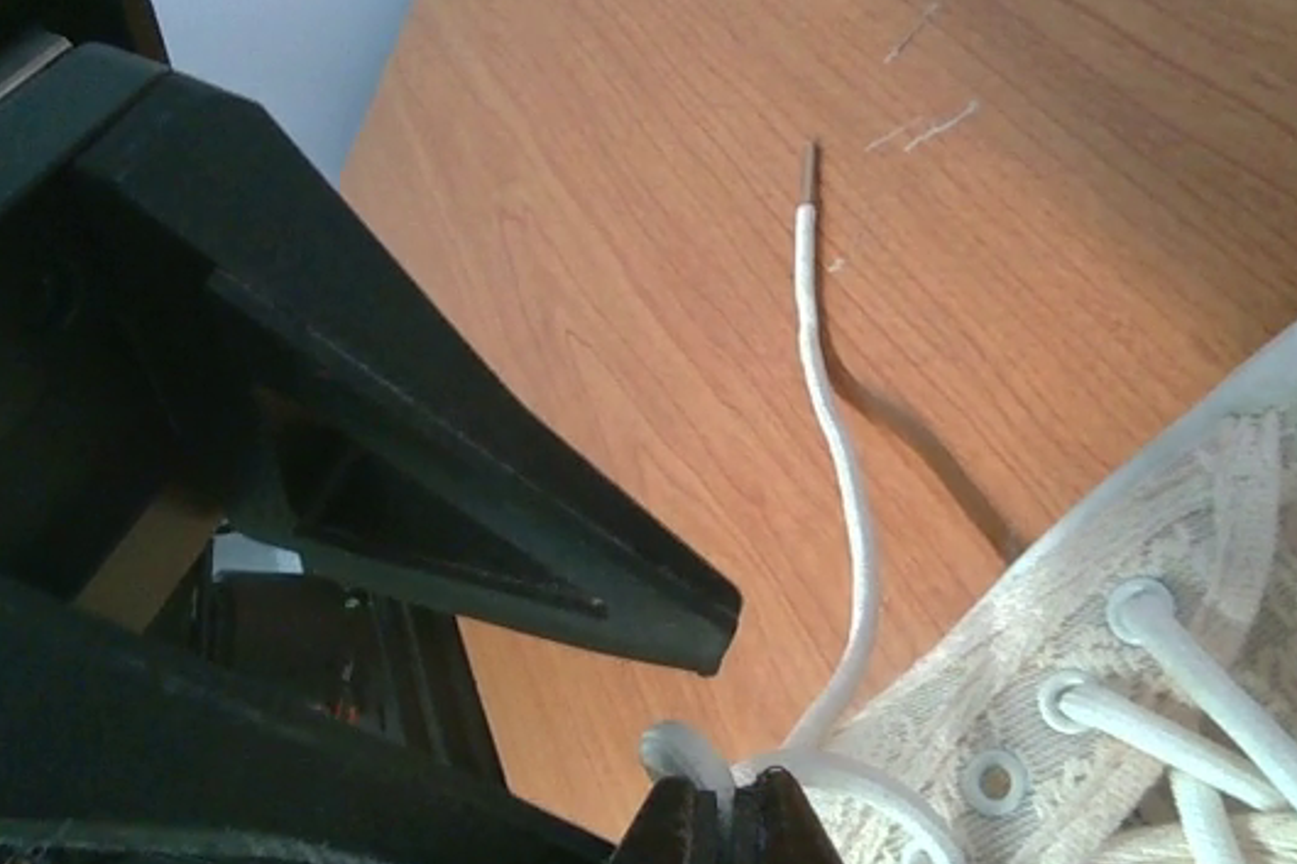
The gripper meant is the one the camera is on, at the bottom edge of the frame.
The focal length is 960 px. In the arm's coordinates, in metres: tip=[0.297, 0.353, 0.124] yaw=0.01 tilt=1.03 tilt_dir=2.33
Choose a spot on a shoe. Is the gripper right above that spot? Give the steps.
Shoe: pixel (1188, 838)
Where the gripper would land: (1027, 794)
Offset right in the image ≈ 0.019 m
Offset up in the image ≈ -0.004 m
Image right, in the arm's axes = (cos(yaw), sin(yaw)) = (cos(0.01), sin(0.01)) = (1.000, 0.010)
Image up, in the arm's axes = (-sin(yaw), cos(yaw)) = (-0.010, 1.000)
Move = offset right * image right + offset up * image up = 0.019 * (1.000, 0.010) + (-0.004) * (-0.010, 1.000) = (0.019, -0.004) m
Goal = tip + move = (0.297, 0.353) + (0.019, -0.004) = (0.316, 0.349) m
Length of the move = sqrt(0.019^2 + (-0.004)^2) = 0.019 m
Lined up (within 0.02 m)? 0.019 < 0.02, so yes
